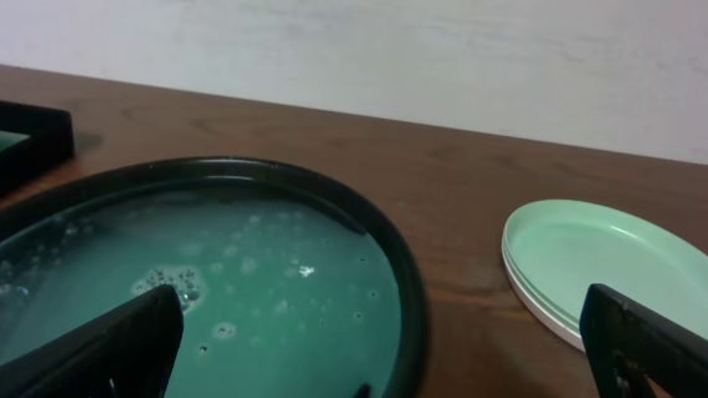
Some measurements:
Relative to the end effector, the top plate at [580, 243] falls on the right.
Measured along the approach axis, the fingertips are short of the top plate at [580, 243] by 253 mm.
